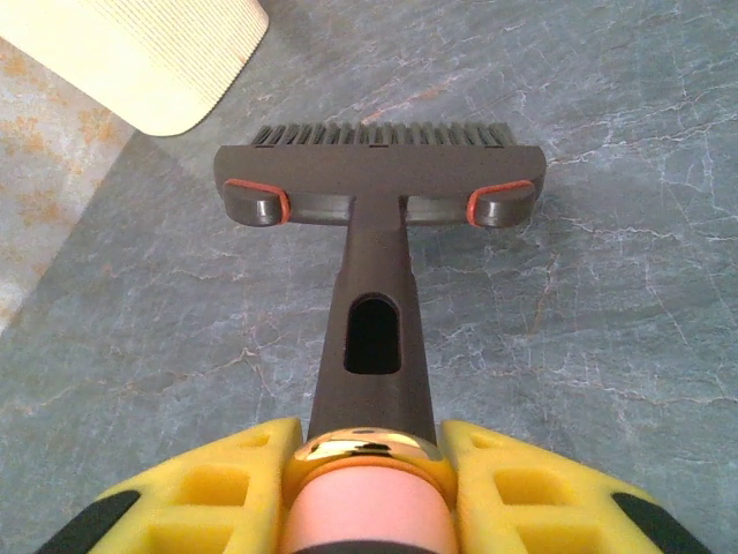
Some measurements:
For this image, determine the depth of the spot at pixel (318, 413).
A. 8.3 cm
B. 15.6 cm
A
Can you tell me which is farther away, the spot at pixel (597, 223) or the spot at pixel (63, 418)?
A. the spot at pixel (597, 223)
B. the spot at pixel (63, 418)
B
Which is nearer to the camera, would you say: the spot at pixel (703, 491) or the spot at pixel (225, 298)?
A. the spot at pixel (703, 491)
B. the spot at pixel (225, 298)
A
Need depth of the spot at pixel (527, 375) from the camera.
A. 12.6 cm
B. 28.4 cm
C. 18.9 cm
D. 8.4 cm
C
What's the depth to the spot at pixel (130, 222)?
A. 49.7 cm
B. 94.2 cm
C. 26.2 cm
A
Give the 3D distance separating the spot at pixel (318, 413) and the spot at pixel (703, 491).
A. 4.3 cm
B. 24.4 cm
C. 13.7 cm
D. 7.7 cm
C
